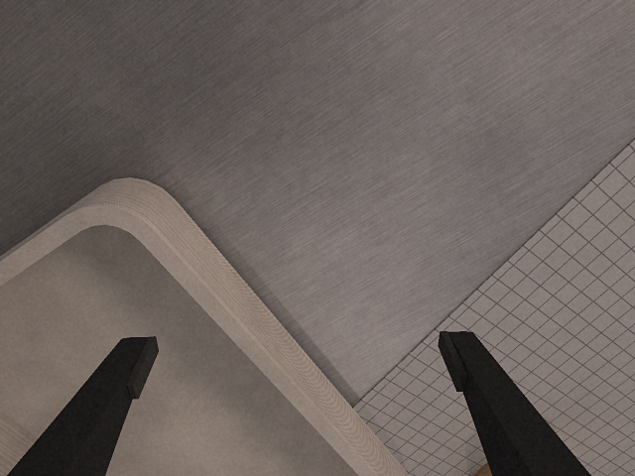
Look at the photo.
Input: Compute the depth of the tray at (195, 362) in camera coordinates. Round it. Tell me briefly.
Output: From the lens, the tray at (195, 362) is about 24 cm away.
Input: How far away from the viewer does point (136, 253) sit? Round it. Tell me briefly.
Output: Measured from the camera, point (136, 253) is 21 cm away.
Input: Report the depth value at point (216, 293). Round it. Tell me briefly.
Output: Along the camera's viewing axis, point (216, 293) is 19 cm out.
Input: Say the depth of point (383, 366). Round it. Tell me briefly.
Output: Along the camera's viewing axis, point (383, 366) is 25 cm out.
